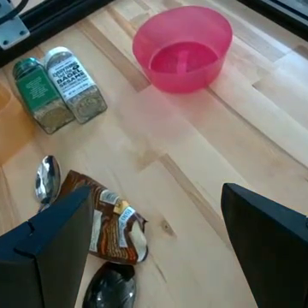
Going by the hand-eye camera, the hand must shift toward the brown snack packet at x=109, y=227 down.
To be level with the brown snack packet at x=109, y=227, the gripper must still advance 12.2 cm.
